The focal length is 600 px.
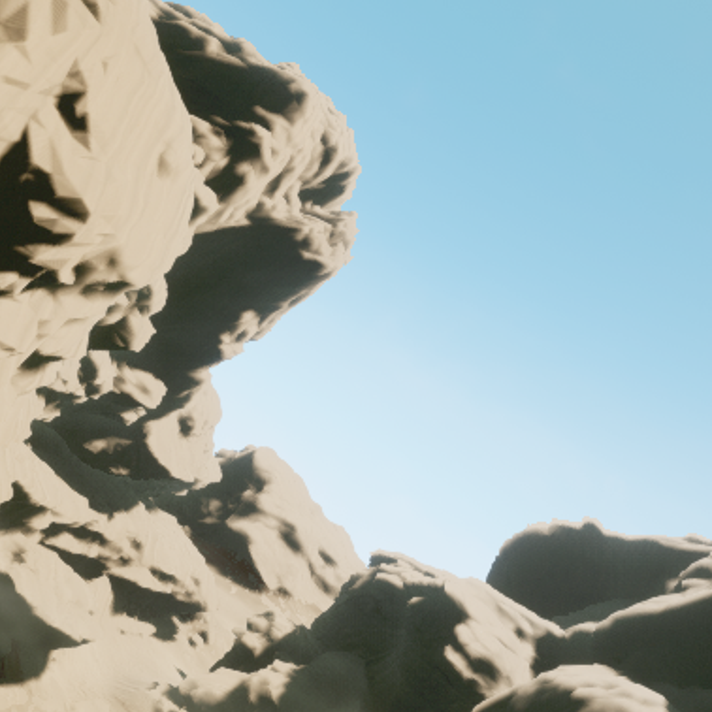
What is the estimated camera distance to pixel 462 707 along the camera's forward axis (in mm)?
43499

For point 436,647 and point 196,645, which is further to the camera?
point 196,645

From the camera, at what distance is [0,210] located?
17.2 meters

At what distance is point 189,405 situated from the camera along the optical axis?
6145cm

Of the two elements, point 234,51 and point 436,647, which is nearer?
point 234,51

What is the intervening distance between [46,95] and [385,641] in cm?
4813

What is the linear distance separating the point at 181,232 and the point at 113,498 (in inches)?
1582

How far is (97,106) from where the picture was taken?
18609 mm

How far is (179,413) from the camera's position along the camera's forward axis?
64.3 m

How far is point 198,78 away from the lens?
125 ft

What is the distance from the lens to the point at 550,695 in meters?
36.8

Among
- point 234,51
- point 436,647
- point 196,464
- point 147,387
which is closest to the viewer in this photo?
point 234,51

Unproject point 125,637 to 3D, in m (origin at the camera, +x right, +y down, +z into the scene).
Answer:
(-20.08, 23.76, 55.31)

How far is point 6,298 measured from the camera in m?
18.6

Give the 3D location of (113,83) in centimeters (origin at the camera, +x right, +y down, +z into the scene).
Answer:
(-828, -934, 1924)

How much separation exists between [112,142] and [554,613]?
61829mm

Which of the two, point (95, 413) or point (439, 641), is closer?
point (439, 641)

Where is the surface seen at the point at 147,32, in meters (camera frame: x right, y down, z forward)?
(-7.88, -12.25, 21.07)

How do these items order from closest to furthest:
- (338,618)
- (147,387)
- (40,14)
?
1. (40,14)
2. (147,387)
3. (338,618)

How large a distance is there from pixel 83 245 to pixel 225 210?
78.0ft

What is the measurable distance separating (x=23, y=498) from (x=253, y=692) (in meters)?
19.7

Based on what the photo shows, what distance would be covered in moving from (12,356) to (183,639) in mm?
54555

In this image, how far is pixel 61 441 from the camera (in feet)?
200
